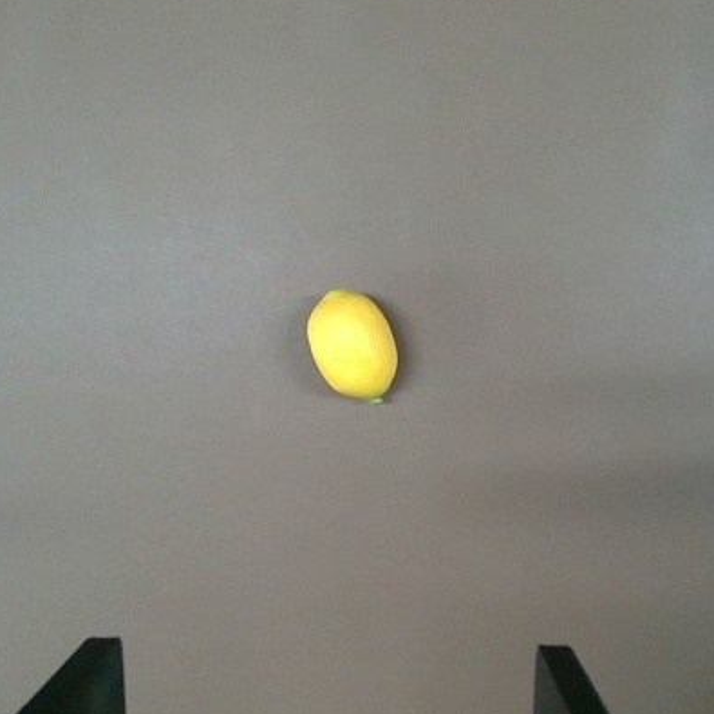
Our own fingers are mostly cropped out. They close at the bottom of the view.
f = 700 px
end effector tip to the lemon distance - 38 cm
